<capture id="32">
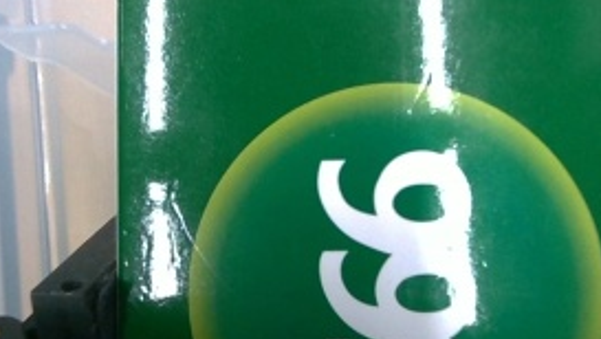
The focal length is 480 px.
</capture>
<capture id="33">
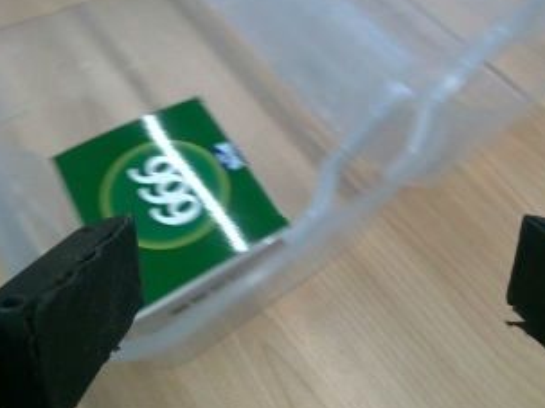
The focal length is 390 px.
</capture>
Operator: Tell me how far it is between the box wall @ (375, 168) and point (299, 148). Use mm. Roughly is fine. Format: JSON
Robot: {"value_mm": 58}
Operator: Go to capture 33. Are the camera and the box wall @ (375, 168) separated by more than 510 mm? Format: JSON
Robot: {"value": false}
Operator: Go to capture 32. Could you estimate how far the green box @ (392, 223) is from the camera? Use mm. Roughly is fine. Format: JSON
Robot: {"value_mm": 65}
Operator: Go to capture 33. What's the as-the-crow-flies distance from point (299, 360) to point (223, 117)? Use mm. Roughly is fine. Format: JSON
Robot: {"value_mm": 182}
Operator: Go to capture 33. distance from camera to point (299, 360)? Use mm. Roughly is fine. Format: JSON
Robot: {"value_mm": 222}
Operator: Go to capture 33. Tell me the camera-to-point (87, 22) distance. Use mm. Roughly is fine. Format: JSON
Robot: {"value_mm": 339}
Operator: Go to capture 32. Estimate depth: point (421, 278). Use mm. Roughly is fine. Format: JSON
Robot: {"value_mm": 65}
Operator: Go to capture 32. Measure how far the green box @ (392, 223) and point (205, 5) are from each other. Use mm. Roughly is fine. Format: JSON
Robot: {"value_mm": 40}
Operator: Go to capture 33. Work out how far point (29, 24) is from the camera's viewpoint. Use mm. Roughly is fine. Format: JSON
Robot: {"value_mm": 333}
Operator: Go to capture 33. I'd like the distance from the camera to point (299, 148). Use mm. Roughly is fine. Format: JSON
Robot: {"value_mm": 292}
